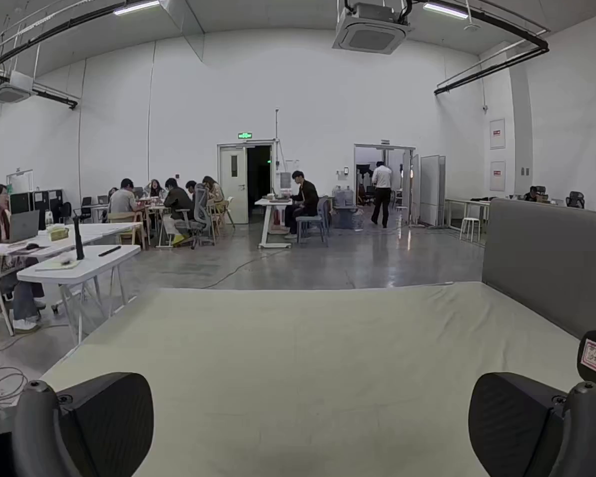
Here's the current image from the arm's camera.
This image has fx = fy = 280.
<question>The spot at pixel 99,143 or the spot at pixel 230,17, which one's closer?</question>
<answer>That's the spot at pixel 230,17.</answer>
<question>The spot at pixel 358,270 — depth? In centimeters, please.</question>
<answer>I'd say 350 cm.</answer>
<question>I want to know how far the spot at pixel 358,270 is from the spot at pixel 99,143. In centimeters, please.</question>
<answer>I'd say 785 cm.</answer>
<question>camera to the spot at pixel 366,12 distance pls
In centimeters, please.</question>
<answer>I'd say 302 cm.</answer>
<question>Distance, the spot at pixel 230,17 to the spot at pixel 165,232? In centimeters, please.</question>
<answer>Around 543 cm.</answer>
<question>How far away from the viewer does the spot at pixel 145,319 sit? In centimeters, please.</question>
<answer>113 cm, roughly.</answer>
<question>is the spot at pixel 383,250 further away than 1100 cm from cam
Answer yes or no.</question>
<answer>No.</answer>
<question>Find the depth of the spot at pixel 165,232. In centimeters, please.</question>
<answer>492 cm or so.</answer>
